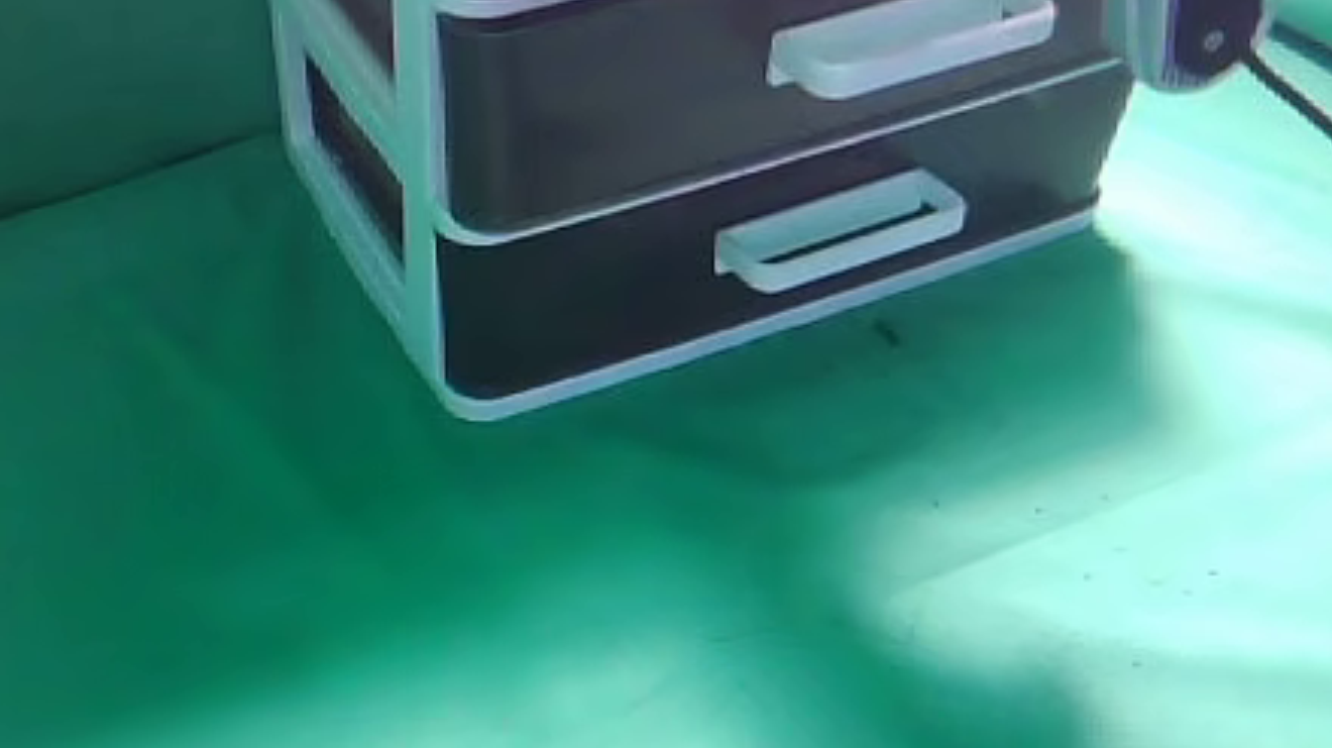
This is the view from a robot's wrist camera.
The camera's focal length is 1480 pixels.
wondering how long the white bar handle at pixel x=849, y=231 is My estimate is 0.11 meters.
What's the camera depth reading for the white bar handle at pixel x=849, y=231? Estimated at 0.62 meters.
